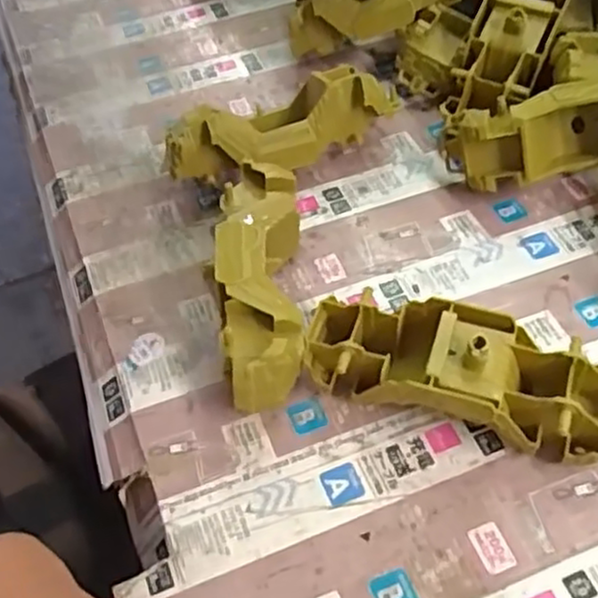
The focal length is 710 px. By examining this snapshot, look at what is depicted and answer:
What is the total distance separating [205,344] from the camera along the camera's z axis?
0.45 meters

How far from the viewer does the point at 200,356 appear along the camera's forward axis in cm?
43.9

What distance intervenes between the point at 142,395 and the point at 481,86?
0.33 m

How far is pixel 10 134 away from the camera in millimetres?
1754

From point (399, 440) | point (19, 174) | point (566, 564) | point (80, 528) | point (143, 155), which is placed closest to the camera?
point (566, 564)

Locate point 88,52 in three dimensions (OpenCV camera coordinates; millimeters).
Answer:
(-199, -232, 654)

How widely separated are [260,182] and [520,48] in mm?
230

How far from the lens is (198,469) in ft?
1.29

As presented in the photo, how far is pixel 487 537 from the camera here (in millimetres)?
371

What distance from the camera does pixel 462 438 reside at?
0.40 meters

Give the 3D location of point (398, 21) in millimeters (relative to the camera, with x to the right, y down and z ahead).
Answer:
(80, -226, 580)

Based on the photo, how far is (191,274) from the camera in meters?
0.48

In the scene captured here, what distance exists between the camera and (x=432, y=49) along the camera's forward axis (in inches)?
22.32

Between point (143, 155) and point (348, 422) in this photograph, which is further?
point (143, 155)

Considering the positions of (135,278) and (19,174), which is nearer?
(135,278)

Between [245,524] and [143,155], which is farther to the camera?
[143,155]

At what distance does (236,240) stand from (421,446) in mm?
156

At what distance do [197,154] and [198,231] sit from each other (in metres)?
0.05

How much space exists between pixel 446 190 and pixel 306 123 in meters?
0.11

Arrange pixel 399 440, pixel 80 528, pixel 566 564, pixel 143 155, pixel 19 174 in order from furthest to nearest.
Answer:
1. pixel 19 174
2. pixel 143 155
3. pixel 80 528
4. pixel 399 440
5. pixel 566 564

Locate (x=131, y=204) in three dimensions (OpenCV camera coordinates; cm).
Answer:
(-12.7, -7.1, 52.6)

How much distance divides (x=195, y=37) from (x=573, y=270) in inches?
16.15

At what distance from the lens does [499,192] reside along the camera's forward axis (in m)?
0.51
